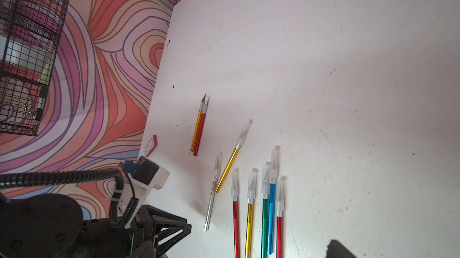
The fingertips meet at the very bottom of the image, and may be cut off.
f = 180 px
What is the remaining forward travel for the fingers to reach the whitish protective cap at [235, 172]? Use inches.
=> Still 9 in.
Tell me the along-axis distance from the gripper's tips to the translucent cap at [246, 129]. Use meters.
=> 0.26 m in the pointing direction.
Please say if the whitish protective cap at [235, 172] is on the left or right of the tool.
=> I'm going with left.
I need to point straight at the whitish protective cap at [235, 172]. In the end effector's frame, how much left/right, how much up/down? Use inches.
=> It's 1 in to the left and 4 in down.
